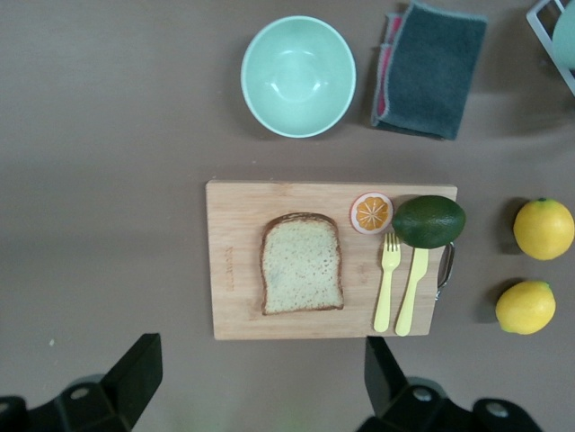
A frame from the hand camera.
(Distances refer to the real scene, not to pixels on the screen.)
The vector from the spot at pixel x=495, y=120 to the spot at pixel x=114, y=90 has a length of 18.7 in.
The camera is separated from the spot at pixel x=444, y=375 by 23.1 in.
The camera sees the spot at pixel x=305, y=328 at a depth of 20.5 in.
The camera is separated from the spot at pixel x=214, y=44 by 15.6 in.
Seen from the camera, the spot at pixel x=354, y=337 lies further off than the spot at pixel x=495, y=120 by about 3.9 in.
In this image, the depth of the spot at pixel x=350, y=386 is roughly 22.8 in.
